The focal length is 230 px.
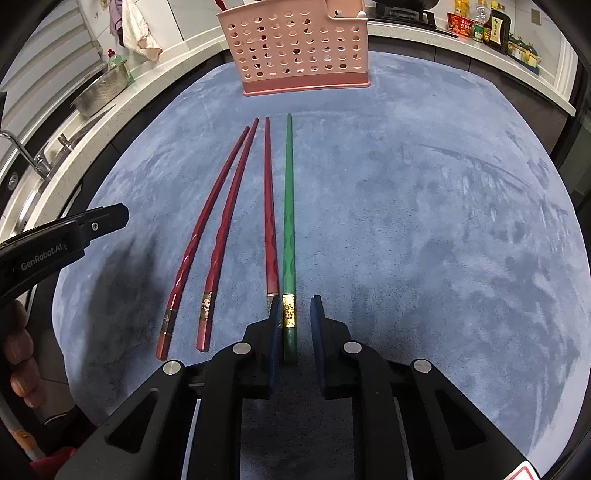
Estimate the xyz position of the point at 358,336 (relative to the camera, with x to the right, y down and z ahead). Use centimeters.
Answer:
(3.5, 5.0, 12.0)

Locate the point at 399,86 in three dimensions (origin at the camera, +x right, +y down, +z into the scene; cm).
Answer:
(14.5, -22.8, 24.0)

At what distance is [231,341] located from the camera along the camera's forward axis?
0.13 m

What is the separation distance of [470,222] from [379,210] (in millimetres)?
74

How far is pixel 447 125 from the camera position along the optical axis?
19.0 centimetres

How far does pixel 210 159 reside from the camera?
21.6cm

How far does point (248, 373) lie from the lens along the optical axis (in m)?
0.07

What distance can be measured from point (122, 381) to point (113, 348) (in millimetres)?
32

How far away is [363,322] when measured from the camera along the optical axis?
123 millimetres

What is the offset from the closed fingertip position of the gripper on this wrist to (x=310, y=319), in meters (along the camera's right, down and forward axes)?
(0.006, 0.005, 0.000)

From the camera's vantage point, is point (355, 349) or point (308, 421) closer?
point (355, 349)

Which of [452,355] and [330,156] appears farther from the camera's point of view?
[330,156]

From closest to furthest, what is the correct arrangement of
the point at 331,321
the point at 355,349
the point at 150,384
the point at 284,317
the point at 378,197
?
the point at 150,384 < the point at 355,349 < the point at 331,321 < the point at 284,317 < the point at 378,197

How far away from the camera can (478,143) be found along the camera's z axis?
6.76 inches

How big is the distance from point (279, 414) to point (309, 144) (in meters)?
0.21

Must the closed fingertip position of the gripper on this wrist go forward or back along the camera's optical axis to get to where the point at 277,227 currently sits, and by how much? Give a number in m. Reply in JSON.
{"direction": "forward", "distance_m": 0.033}

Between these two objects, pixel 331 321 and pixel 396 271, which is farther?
pixel 396 271

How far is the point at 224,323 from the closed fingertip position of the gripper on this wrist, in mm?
50

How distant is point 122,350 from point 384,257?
21.9 cm

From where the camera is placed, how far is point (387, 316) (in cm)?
12.2

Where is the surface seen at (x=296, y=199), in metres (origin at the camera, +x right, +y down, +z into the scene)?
(-0.001, -0.037, 0.171)

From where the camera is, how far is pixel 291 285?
0.14m

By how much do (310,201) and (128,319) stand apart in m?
0.18

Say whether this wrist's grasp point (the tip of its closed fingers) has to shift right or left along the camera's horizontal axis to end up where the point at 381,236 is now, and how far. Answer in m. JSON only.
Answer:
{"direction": "right", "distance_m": 0.055}

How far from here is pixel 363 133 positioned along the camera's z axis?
19.7cm

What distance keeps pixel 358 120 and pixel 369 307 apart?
7.44 inches

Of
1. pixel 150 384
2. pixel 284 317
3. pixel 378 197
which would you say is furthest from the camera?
pixel 378 197
